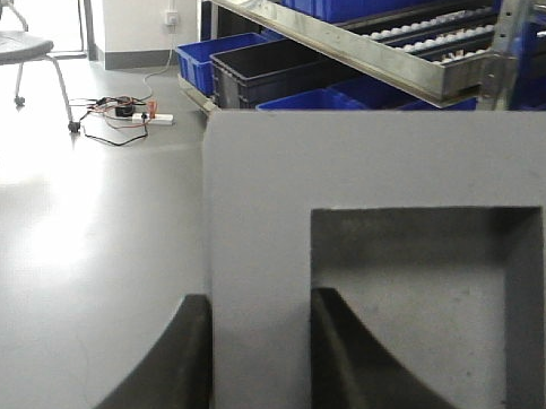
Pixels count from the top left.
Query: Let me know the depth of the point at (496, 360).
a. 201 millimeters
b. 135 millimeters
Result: b. 135 millimeters
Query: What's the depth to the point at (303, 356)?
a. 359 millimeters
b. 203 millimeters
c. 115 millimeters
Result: c. 115 millimeters
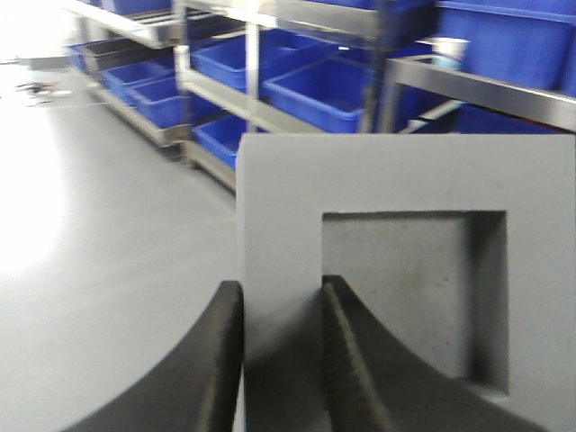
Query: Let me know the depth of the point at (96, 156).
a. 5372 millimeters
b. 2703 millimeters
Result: b. 2703 millimeters
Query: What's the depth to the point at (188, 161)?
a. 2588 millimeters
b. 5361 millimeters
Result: a. 2588 millimeters
